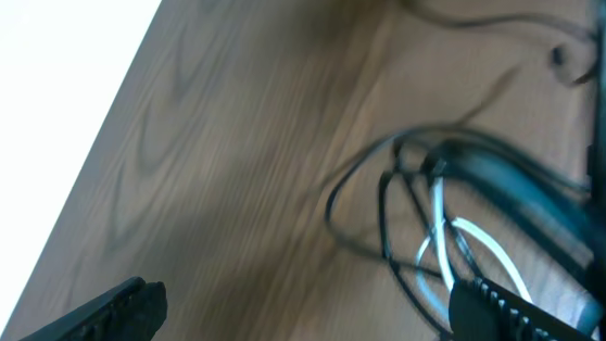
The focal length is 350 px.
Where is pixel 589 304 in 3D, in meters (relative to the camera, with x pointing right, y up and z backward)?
(0.201, -0.094, -0.239)

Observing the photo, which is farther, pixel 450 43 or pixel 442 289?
pixel 450 43

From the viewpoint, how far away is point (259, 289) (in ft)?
1.052

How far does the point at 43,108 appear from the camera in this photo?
15.88 inches

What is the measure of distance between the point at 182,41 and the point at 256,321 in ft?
1.207

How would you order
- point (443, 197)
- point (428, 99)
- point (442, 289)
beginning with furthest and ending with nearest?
point (428, 99), point (443, 197), point (442, 289)

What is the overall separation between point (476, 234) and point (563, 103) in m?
0.135

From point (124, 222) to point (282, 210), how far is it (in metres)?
0.192

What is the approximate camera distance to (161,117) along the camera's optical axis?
0.438 m

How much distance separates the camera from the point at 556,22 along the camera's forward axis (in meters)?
0.319

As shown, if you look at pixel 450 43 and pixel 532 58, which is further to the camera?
pixel 450 43

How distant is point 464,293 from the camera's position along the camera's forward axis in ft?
0.278

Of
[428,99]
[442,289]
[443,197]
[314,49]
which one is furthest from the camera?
[314,49]

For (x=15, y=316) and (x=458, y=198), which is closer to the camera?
(x=458, y=198)

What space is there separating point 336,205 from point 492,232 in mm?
131

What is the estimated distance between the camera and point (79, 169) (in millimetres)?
452

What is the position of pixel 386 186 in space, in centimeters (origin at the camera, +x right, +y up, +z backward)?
(7.5, -1.4, -31.6)

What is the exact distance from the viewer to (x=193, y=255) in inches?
13.98

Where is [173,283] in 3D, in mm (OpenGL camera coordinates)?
(-129, -113, -351)

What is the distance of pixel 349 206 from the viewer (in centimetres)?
32.1

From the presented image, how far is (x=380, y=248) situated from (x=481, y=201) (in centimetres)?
9.1

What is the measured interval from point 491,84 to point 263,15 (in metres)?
0.280

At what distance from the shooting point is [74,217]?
0.426m
